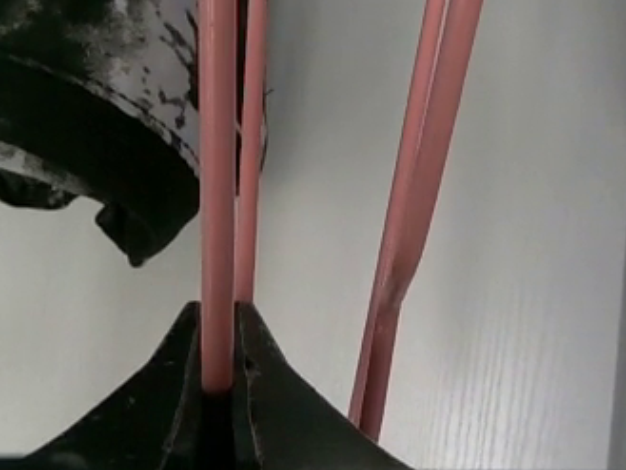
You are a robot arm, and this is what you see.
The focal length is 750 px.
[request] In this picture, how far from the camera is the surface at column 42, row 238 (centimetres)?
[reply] approximately 46.3 cm
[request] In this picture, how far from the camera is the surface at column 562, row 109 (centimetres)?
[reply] approximately 45.5 cm
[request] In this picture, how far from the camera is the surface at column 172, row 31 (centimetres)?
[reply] approximately 19.1 cm
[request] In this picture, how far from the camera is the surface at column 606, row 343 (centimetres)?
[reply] approximately 44.1 cm
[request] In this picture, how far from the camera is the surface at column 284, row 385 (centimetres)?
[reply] approximately 10.0 cm
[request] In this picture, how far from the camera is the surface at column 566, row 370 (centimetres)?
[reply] approximately 44.1 cm
